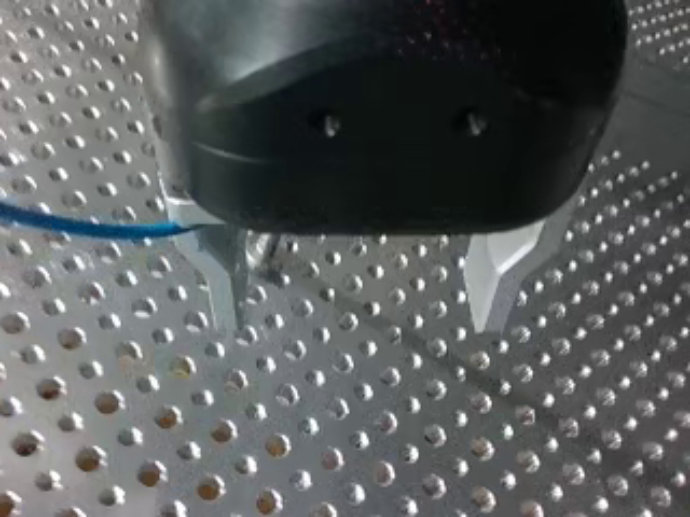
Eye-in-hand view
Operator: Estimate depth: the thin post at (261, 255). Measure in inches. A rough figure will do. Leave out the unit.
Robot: 11
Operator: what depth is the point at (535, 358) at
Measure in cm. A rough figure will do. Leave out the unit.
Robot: 29
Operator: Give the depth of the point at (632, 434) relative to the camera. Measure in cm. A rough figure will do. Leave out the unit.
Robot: 29
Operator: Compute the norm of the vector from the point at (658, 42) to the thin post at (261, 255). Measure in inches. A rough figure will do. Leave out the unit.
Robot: 16
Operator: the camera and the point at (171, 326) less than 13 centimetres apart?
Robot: No
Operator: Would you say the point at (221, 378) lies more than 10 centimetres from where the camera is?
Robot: Yes
